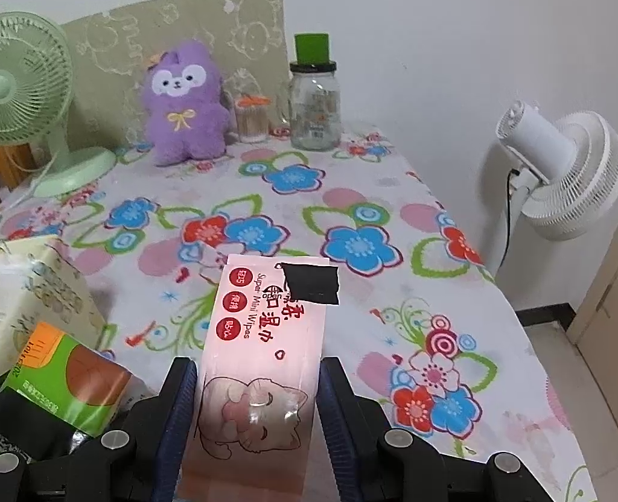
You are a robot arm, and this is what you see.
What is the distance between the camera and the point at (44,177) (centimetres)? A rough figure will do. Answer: 52
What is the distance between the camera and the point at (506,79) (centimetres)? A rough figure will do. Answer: 67
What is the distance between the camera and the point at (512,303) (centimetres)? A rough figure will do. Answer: 112
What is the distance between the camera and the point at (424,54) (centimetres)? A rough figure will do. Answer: 64
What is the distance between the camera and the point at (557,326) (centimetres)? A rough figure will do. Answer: 121
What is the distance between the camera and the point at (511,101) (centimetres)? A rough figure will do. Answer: 70
